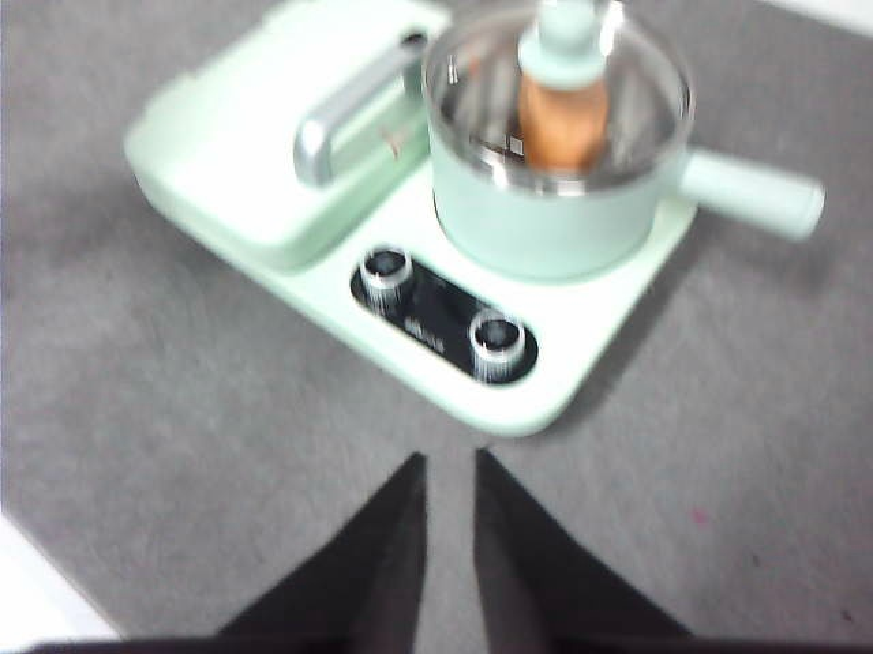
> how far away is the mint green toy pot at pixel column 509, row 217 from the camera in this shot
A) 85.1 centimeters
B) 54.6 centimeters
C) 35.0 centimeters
C) 35.0 centimeters
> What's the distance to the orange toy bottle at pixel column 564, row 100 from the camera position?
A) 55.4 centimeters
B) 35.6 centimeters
B) 35.6 centimeters
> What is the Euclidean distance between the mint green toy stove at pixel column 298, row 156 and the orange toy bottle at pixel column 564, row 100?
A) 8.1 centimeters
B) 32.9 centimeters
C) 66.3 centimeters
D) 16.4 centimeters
D) 16.4 centimeters
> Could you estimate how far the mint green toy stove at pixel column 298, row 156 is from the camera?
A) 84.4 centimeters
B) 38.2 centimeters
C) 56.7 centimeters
B) 38.2 centimeters
